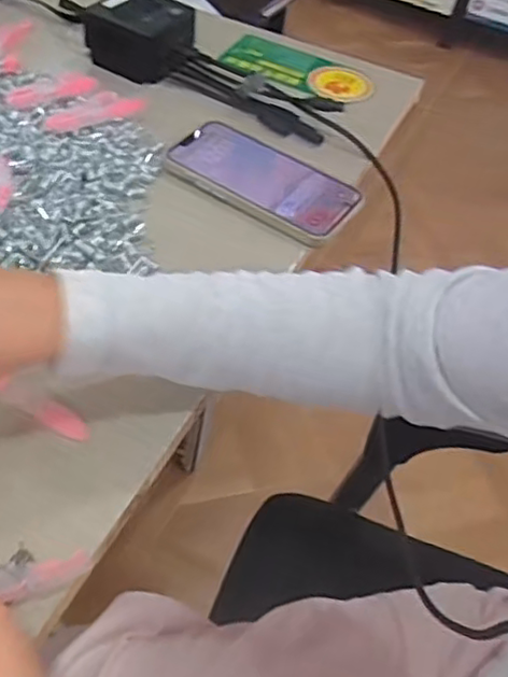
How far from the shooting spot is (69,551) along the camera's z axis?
323 millimetres

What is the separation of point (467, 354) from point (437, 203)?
59.23 inches

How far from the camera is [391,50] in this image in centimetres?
211.8

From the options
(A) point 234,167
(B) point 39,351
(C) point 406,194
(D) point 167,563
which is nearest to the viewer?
(B) point 39,351

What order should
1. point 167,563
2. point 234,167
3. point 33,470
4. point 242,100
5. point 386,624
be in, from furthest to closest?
point 167,563, point 242,100, point 234,167, point 386,624, point 33,470

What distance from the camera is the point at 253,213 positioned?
0.494 metres

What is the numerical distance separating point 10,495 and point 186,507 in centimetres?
80.4

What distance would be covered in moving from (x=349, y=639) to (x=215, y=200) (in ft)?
1.021

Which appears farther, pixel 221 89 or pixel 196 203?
pixel 221 89

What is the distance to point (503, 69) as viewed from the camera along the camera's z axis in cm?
206.7

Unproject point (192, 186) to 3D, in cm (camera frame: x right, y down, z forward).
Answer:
(-4.7, -11.5, 51.0)

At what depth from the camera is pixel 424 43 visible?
2120 millimetres

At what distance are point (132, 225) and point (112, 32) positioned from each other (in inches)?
8.57

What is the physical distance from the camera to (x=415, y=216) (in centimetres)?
169.5

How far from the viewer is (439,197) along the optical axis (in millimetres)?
1748

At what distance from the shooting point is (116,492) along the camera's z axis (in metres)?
0.351

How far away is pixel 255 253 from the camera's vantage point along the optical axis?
482mm

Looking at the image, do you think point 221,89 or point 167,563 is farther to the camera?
point 167,563

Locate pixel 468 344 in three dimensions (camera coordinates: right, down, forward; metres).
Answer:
(0.095, 0.002, 0.316)

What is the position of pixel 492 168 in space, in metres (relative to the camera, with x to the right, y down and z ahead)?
(0.617, -0.447, 1.843)

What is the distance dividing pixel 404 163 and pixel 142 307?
164.3 cm

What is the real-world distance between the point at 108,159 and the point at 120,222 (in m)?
0.066

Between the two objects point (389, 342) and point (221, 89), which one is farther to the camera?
point (221, 89)
